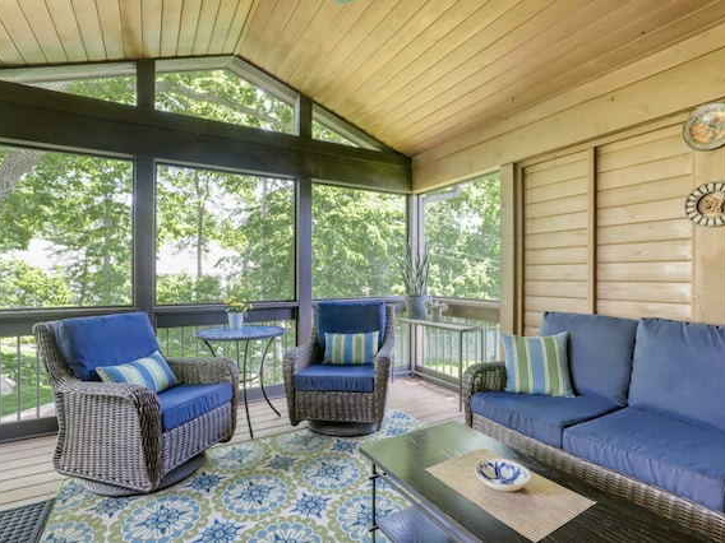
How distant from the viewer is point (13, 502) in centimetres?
222

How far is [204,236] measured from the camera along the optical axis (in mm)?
3849

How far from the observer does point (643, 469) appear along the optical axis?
1.78 meters

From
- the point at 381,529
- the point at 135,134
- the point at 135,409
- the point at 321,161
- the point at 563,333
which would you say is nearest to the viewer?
the point at 381,529

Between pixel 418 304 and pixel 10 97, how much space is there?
4034 millimetres

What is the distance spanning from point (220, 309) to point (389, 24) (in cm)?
289

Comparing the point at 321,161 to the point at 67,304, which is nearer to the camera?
the point at 67,304

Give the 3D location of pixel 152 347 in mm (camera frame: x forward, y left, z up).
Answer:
(2849, 1527, -552)

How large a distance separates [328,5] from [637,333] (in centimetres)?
316

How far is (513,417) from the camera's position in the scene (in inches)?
94.1

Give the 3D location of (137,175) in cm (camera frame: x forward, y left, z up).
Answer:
(345, 199, 85)

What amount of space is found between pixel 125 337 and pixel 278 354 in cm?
188

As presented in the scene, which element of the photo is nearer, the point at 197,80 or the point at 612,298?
the point at 612,298

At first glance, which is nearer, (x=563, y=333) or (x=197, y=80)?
(x=563, y=333)

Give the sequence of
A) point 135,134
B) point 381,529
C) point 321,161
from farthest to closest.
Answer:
point 321,161
point 135,134
point 381,529

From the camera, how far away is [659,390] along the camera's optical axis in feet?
7.40

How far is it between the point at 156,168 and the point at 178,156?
235 millimetres

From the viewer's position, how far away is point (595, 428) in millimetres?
2076

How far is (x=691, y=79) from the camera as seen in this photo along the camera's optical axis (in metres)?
2.42

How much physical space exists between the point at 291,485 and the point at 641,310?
2640mm

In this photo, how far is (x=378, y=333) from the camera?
3561mm

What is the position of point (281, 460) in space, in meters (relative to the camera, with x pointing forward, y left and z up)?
(2.69, 0.56, -1.30)

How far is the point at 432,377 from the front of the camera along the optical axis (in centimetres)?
469
